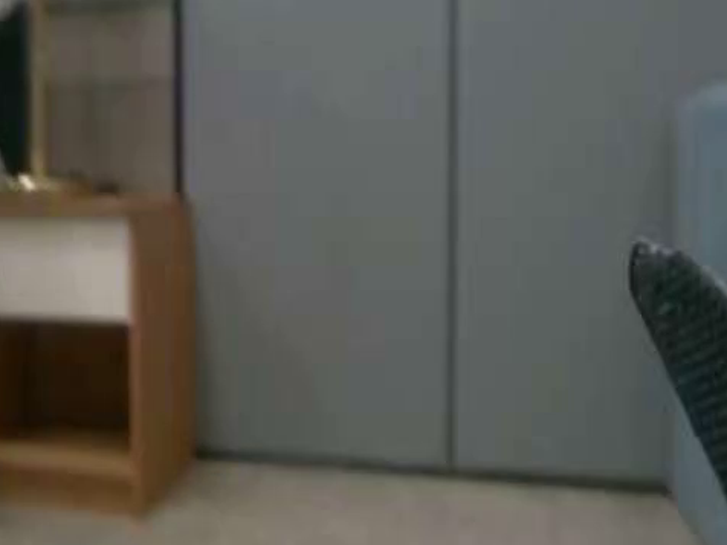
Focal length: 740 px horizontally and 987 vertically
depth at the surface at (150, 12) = 151.5 cm
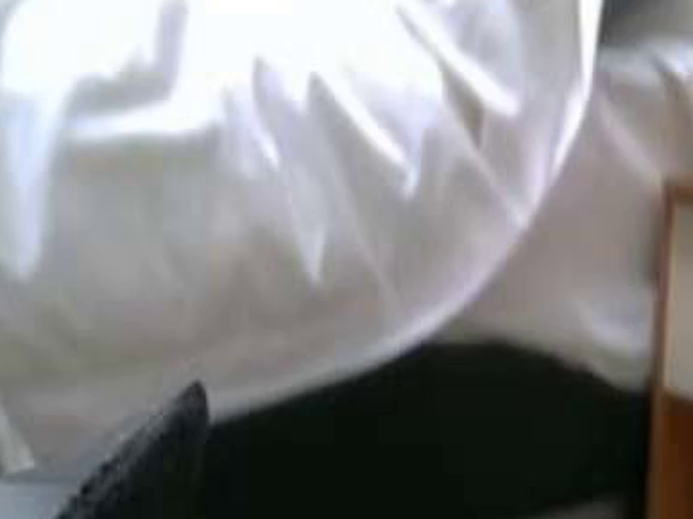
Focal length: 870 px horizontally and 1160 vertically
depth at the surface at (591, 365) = 78.9 cm
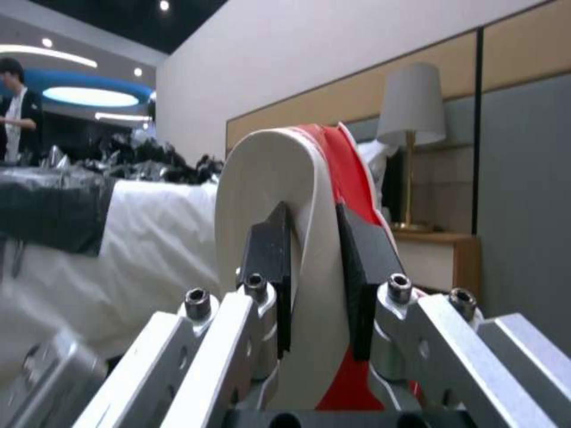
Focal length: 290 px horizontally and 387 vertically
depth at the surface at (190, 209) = 77.2 cm
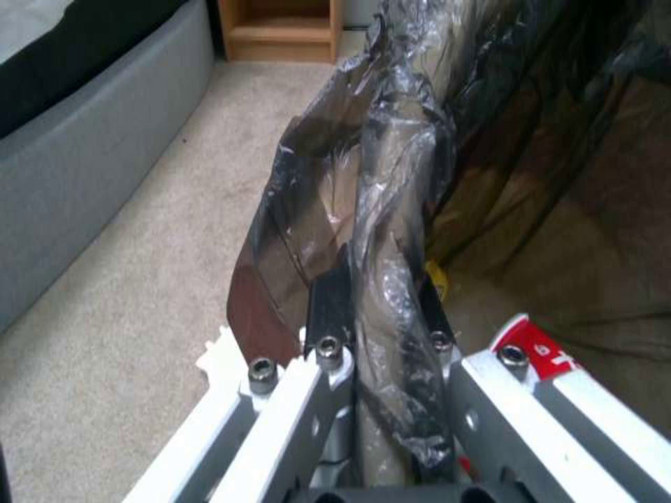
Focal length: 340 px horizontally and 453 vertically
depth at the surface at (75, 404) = 45.5 cm
